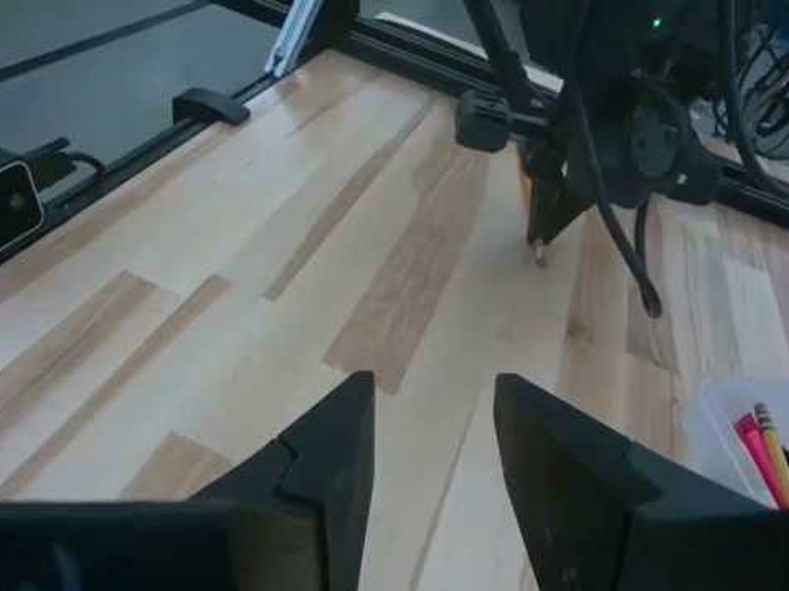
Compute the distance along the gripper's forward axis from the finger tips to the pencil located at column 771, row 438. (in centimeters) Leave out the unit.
17.3
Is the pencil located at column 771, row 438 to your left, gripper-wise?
No
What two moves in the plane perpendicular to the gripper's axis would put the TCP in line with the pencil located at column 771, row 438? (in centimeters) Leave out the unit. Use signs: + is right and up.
22.0, -13.3
